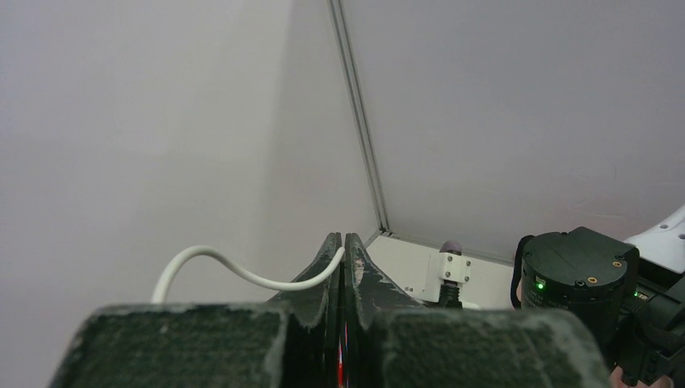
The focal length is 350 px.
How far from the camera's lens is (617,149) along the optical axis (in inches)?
26.98

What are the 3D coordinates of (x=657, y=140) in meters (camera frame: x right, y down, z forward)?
(0.574, -0.102, 0.642)

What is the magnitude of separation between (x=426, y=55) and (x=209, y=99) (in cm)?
50.0

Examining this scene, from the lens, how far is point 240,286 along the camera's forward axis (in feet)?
2.54

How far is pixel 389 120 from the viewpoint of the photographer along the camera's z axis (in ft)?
3.21

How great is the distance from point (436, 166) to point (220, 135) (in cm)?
56.3

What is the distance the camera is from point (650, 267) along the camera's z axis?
27.3cm

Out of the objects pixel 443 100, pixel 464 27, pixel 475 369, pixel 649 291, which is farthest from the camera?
pixel 443 100

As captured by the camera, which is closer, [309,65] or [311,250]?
[309,65]

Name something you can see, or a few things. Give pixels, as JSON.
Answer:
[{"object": "white wire", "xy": [197, 250]}]

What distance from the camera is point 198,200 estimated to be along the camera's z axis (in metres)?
0.68

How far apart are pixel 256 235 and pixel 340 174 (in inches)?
12.39

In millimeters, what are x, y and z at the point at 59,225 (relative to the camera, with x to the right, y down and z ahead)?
(-431, 46, 516)

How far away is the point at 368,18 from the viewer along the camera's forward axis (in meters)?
0.86

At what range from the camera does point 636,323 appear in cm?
24.6

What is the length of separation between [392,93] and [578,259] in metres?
0.78

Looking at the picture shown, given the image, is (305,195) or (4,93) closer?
(4,93)

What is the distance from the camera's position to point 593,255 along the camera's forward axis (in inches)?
8.42
